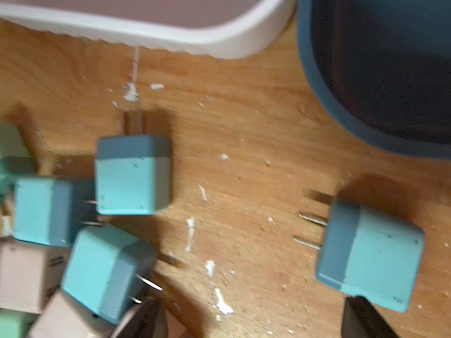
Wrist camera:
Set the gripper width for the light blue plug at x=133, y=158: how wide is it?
45 millimeters

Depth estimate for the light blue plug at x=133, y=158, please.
193 millimeters

